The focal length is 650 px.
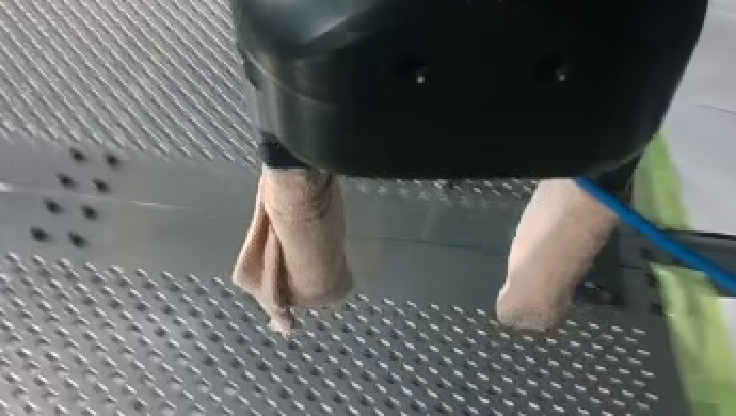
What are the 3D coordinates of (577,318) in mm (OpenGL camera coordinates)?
(182, -96, -553)

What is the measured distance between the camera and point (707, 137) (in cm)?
73.1

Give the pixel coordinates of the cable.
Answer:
(683, 259)

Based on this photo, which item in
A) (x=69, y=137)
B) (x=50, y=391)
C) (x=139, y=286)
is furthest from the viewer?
(x=69, y=137)

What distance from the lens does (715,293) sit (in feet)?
1.920

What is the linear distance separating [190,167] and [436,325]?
27.0cm

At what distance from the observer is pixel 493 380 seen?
505 mm

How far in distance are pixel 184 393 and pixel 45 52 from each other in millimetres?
413

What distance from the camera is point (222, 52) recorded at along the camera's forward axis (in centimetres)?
72.3

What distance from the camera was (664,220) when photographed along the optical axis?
0.639m

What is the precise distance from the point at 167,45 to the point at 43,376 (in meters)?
0.387

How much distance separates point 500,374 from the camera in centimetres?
50.9

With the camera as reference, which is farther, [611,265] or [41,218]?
[611,265]

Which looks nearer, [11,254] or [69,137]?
[11,254]

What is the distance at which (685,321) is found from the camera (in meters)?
0.563

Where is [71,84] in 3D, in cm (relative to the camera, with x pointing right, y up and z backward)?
(-29.2, 12.1, -66.2)

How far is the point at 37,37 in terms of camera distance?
27.61 inches

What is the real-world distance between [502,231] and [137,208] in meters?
0.329
